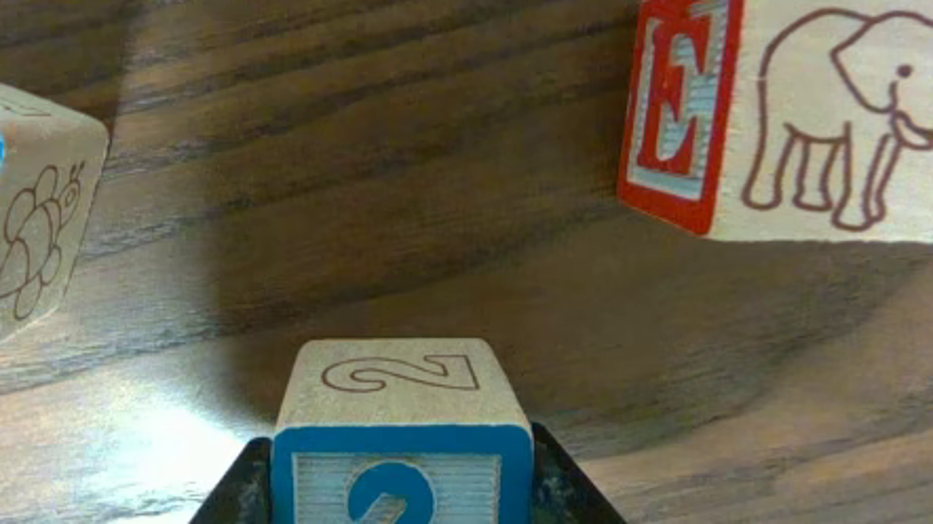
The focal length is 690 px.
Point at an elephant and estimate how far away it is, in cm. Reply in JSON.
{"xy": [822, 98], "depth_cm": 6.7}
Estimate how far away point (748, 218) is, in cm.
6.9
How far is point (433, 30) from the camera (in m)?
0.096
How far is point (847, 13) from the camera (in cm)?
6.6
